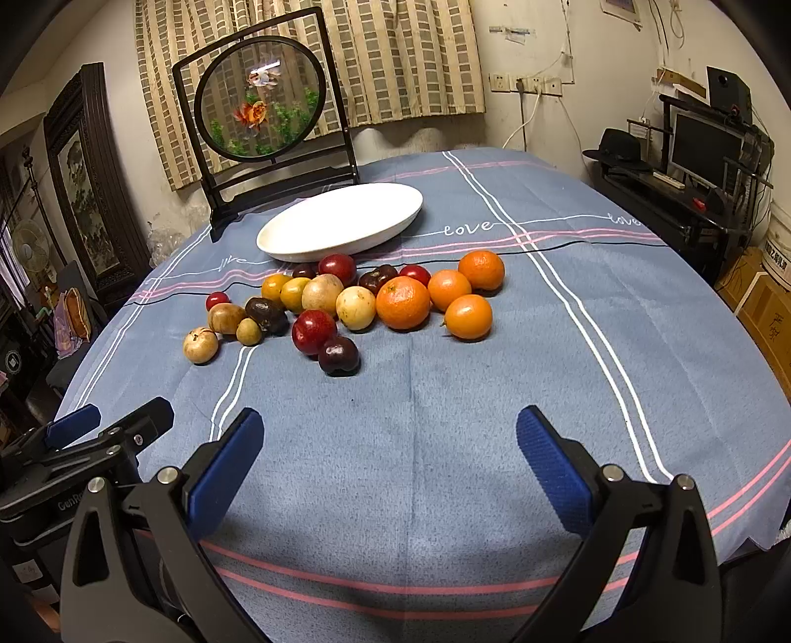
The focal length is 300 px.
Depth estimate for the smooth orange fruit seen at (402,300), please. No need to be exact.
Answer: 25 cm
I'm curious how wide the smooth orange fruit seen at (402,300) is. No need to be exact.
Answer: 5 cm
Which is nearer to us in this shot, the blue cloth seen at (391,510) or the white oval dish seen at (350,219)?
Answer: the blue cloth
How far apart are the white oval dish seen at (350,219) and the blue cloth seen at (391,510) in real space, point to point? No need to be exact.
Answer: 43 cm
